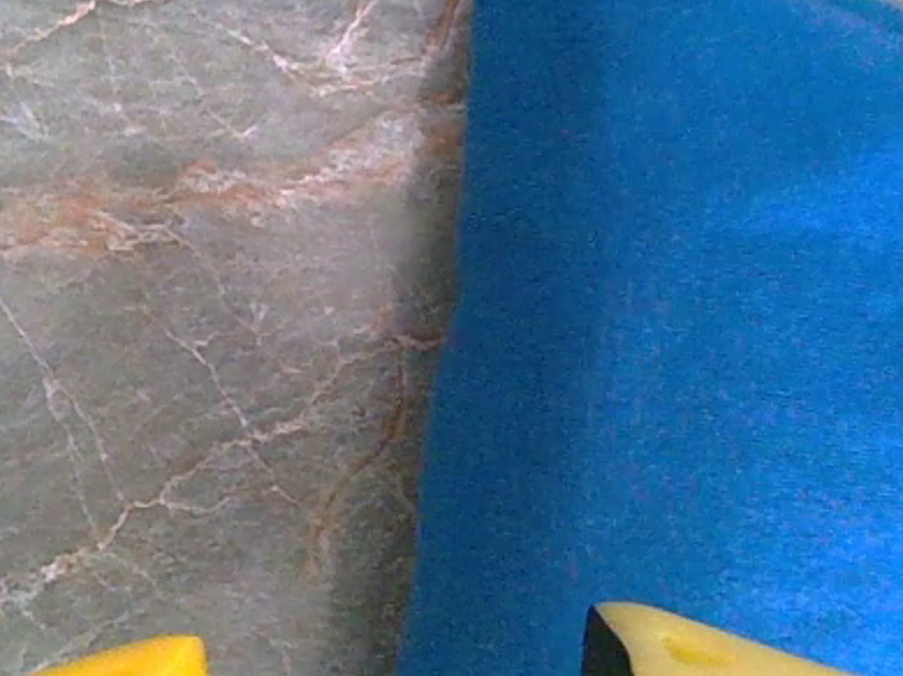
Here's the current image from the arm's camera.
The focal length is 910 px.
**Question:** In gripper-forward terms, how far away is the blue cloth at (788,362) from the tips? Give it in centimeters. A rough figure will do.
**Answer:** approx. 6 cm

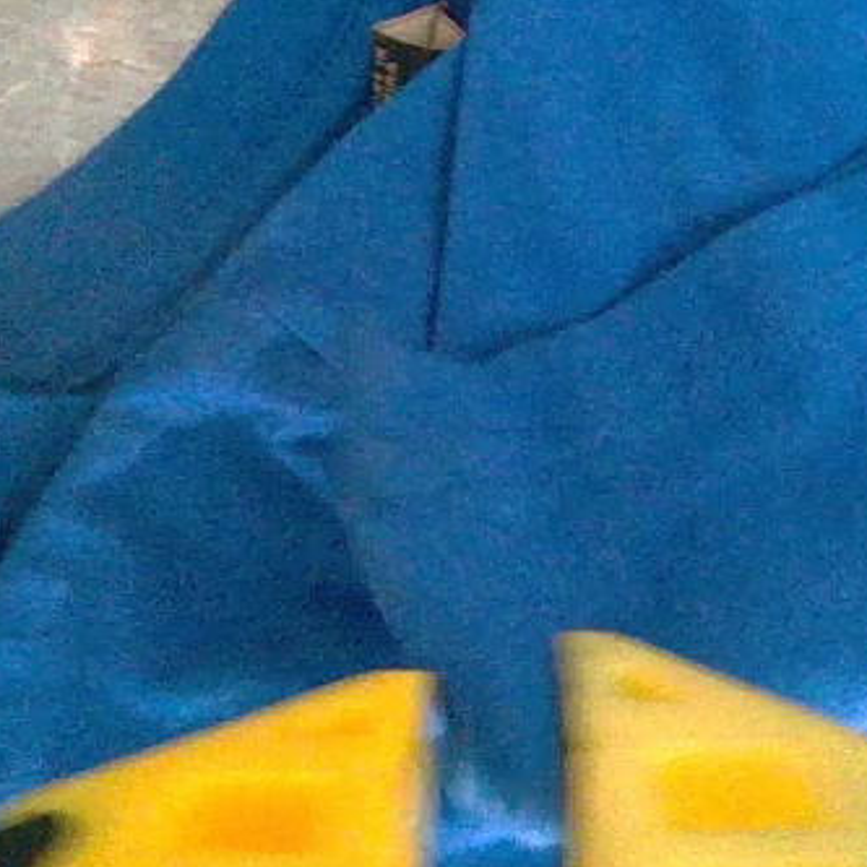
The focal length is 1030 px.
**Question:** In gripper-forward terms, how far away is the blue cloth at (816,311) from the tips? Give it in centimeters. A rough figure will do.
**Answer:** approx. 6 cm

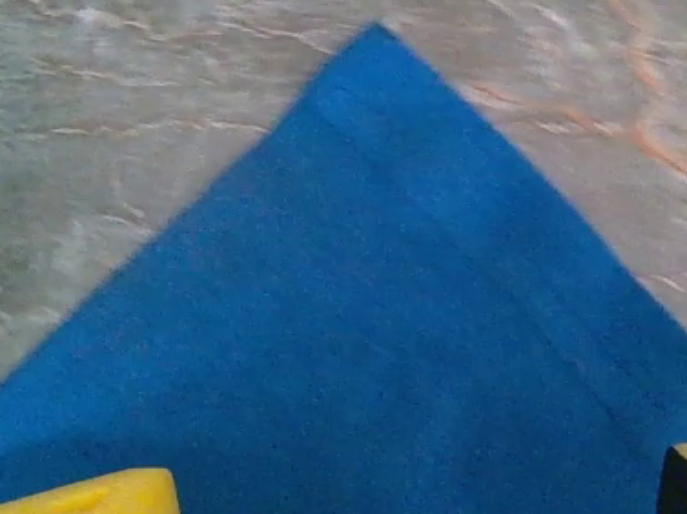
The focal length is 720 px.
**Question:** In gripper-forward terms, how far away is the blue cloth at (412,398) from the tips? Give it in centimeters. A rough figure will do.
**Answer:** approx. 2 cm

